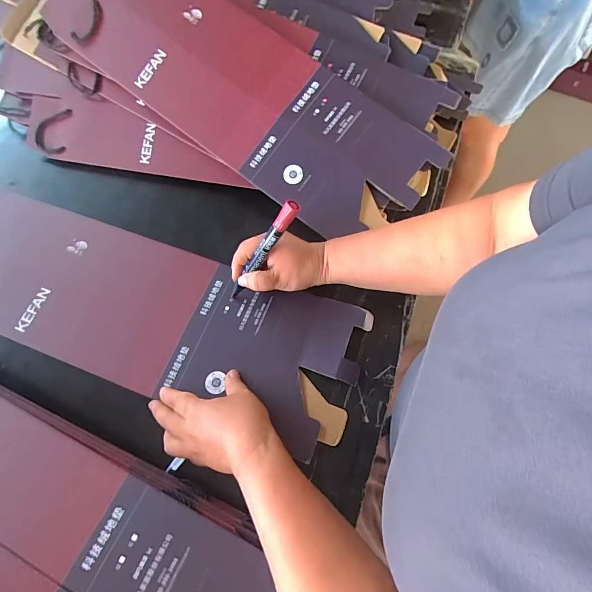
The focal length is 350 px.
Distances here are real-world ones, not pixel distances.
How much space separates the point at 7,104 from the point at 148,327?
48.2 centimetres

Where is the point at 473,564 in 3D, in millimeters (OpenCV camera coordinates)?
(79, 120, 156)

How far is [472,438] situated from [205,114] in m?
0.52

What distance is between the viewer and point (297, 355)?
1.452 ft

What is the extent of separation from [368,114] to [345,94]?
1.72 inches

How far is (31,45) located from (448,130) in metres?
0.69

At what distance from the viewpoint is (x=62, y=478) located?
348mm

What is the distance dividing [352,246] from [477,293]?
20.0 cm

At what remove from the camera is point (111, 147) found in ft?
1.83

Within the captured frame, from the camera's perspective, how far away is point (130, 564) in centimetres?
31.8

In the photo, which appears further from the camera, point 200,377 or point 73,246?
point 73,246

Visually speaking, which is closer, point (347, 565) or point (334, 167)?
point (347, 565)

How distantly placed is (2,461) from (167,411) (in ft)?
0.54

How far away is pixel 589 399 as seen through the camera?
0.15 metres

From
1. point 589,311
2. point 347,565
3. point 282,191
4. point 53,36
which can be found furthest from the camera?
point 53,36

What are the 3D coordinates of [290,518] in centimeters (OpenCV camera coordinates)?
(-0.4, 17.9, 28.3)

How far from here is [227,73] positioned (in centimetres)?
50.8

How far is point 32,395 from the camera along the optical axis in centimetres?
45.3

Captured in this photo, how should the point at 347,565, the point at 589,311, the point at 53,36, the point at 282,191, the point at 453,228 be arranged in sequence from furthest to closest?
the point at 53,36, the point at 282,191, the point at 453,228, the point at 347,565, the point at 589,311

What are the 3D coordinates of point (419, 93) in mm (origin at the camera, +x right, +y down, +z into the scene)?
(174, -285, 495)

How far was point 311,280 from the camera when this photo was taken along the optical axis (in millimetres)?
431

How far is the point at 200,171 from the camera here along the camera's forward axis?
539 millimetres
